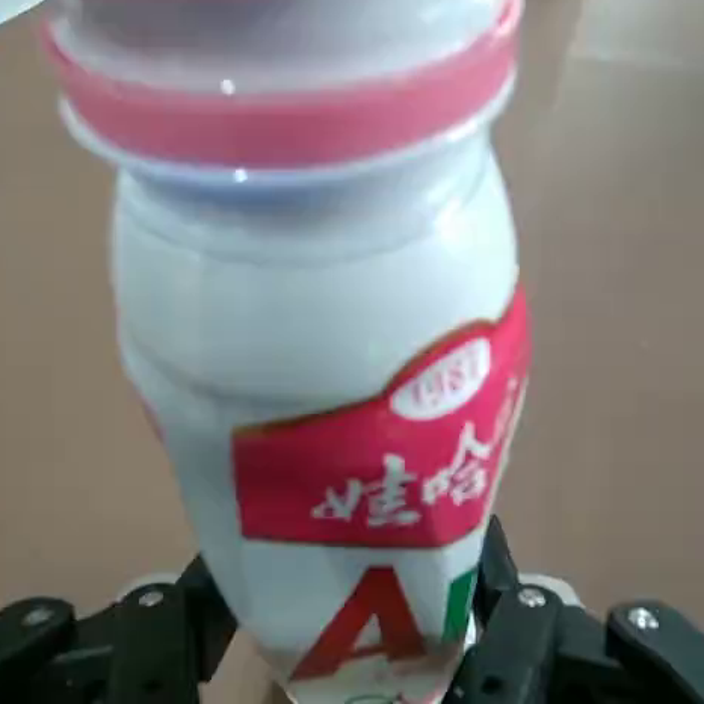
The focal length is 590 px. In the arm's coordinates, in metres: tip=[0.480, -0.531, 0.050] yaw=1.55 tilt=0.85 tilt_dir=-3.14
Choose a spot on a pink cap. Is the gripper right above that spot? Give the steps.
Pink cap: pixel (287, 123)
Spot straight below the gripper: (377, 604)
Gap right in the picture ~ 0.005 m, after correcting for the viewing angle (in raw pixels, the point is left of the landing spot)
Gap up in the picture ~ -0.022 m, after correcting for the viewing angle (in raw pixels, the point is above the landing spot)
Picture right, in the arm's axes = (cos(yaw), sin(yaw)) = (cos(1.55), sin(1.55)) = (0.021, 1.000)
Picture up, in the arm's axes = (-sin(yaw), cos(yaw)) = (-1.000, 0.021)
Move = gap right * picture right + gap up * picture up = 0.005 * (0.021, 1.000) + (-0.022) * (-1.000, 0.021) = (0.022, 0.005) m
Goal = tip + move = (0.480, -0.531) + (0.022, 0.005) = (0.502, -0.526) m
Distance to move = sqrt(0.022**2 + 0.005**2) = 0.023 m
Lined up (within 0.02 m)? 0.023 >= 0.02, so no
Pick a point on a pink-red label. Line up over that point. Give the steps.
Pink-red label: pixel (392, 460)
Spot straight below the gripper: (377, 604)
Gap right in the picture ~ 0.012 m
Gap up in the picture ~ -0.032 m, after correcting for the viewing angle (in raw pixels, the point is above the landing spot)
Picture right, in the arm's axes = (cos(yaw), sin(yaw)) = (cos(1.55), sin(1.55)) = (0.021, 1.000)
Picture up, in the arm's axes = (-sin(yaw), cos(yaw)) = (-1.000, 0.021)
Move = gap right * picture right + gap up * picture up = 0.012 * (0.021, 1.000) + (-0.032) * (-1.000, 0.021) = (0.032, 0.011) m
Goal = tip + move = (0.480, -0.531) + (0.032, 0.011) = (0.512, -0.520) m
Distance to move = sqrt(0.032**2 + 0.011**2) = 0.034 m
Lined up before moving (within 0.02 m)? 0.034 >= 0.02, so no
